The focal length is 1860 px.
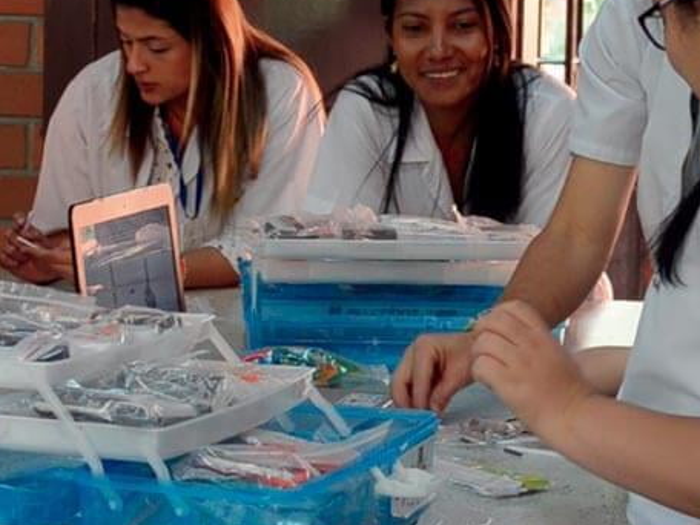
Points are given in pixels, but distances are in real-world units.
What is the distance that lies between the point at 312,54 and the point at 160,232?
1409 mm

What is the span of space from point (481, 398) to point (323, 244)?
0.28 meters

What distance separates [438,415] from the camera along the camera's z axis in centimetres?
187

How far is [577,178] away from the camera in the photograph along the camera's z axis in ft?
7.44

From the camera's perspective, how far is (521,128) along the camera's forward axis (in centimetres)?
311

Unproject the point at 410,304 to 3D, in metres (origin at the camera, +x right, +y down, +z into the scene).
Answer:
(0.08, 0.05, 2.38)

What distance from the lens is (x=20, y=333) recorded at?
1699mm

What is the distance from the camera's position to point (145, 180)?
3.38 metres

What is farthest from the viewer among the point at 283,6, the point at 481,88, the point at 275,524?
the point at 283,6

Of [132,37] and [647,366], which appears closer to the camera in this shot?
[647,366]

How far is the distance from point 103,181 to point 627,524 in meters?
1.86

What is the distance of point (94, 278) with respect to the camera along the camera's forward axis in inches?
91.8

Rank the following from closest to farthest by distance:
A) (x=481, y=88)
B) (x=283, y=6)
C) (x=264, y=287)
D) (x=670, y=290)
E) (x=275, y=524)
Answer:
(x=275, y=524), (x=670, y=290), (x=264, y=287), (x=481, y=88), (x=283, y=6)

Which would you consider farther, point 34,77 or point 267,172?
point 34,77

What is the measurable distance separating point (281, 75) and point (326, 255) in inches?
43.0

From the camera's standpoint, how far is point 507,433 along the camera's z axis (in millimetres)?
2069

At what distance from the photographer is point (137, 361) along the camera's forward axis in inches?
68.7

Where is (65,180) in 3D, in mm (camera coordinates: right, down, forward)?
(-530, -153, 3492)

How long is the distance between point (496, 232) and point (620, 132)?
259 mm

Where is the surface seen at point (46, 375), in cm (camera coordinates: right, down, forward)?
(-25, 10, 157)

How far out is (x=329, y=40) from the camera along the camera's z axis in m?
3.84

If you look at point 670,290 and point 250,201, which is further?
point 250,201

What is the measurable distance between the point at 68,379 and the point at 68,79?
237cm
